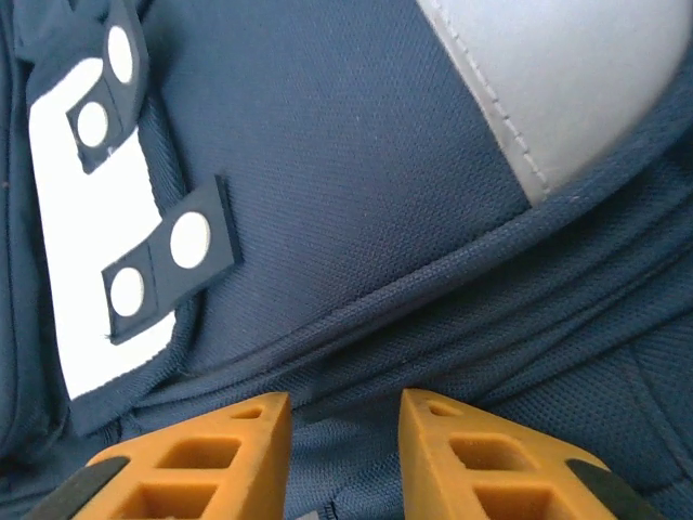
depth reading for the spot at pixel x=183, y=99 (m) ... 0.12
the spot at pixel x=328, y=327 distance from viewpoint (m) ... 0.09
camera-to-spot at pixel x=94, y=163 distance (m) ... 0.14
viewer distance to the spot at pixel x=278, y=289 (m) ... 0.10
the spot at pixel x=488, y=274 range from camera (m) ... 0.08
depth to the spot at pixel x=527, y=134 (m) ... 0.08
